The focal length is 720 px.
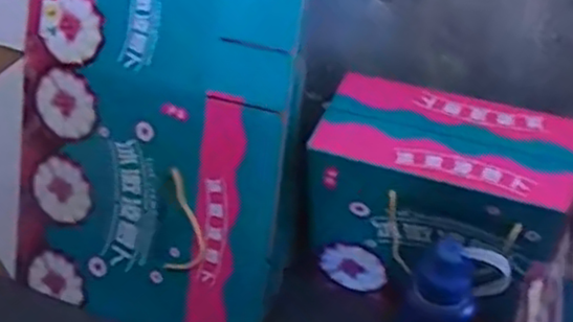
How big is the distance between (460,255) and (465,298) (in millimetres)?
63

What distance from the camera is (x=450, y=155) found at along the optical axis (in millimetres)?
789

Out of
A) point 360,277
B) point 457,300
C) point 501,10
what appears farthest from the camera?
point 360,277

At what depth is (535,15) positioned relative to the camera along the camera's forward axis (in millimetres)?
843

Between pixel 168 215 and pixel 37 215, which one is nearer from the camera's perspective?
pixel 168 215

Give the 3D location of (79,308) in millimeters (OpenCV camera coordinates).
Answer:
(-286, 204, 1004)

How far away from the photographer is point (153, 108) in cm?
86.1

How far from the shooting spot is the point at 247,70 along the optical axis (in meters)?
0.819

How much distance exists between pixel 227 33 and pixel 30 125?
31.7cm

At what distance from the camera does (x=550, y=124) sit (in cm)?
82.1

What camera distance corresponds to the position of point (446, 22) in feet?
2.920

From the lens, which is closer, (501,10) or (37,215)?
(501,10)

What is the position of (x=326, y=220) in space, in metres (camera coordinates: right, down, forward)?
(0.049, 0.072, 0.895)

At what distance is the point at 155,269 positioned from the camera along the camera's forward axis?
93.7 centimetres

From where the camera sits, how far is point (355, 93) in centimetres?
87.4

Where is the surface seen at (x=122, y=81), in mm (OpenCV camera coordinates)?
(-201, -98, 872)

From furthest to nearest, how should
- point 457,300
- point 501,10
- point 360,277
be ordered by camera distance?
point 360,277, point 501,10, point 457,300

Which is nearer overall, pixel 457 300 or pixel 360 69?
pixel 457 300

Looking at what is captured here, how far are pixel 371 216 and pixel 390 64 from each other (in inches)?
8.97

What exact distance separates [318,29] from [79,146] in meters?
0.352

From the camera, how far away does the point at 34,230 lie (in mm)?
1006

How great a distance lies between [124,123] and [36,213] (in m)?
0.224

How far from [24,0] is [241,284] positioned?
463 millimetres
